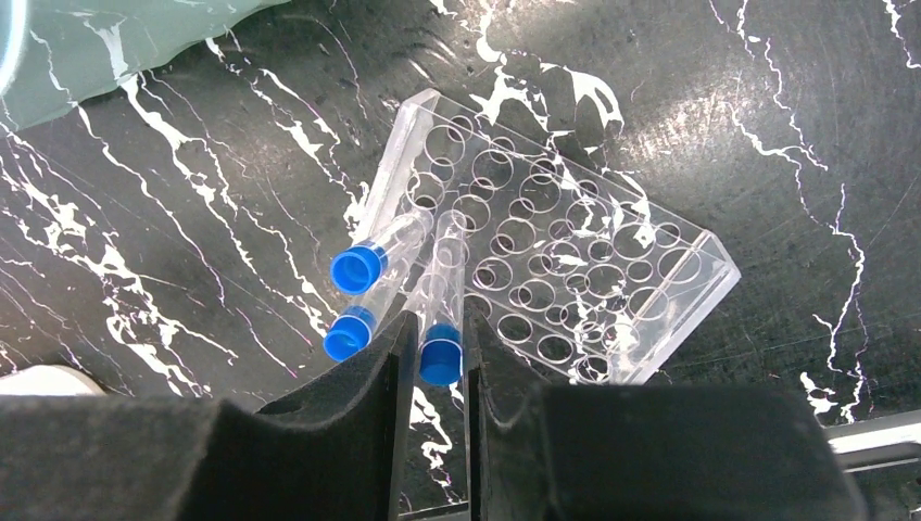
the blue cap at x=360, y=265 separation from fingertips = 3.1 cm.
